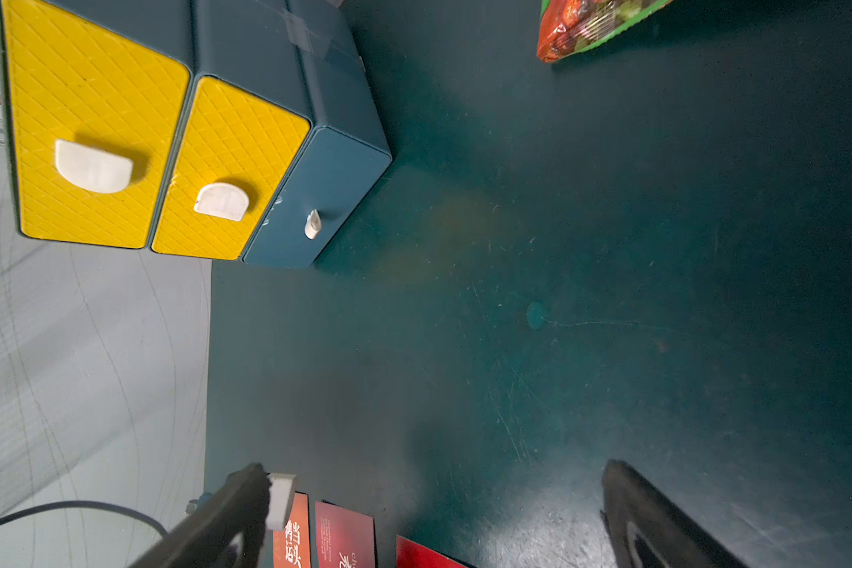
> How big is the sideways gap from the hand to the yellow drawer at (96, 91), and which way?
17.9 centimeters left
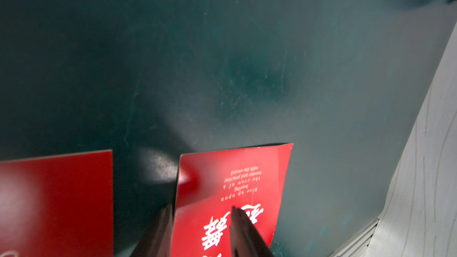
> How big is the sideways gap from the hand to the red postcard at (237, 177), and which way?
2.3 centimeters right
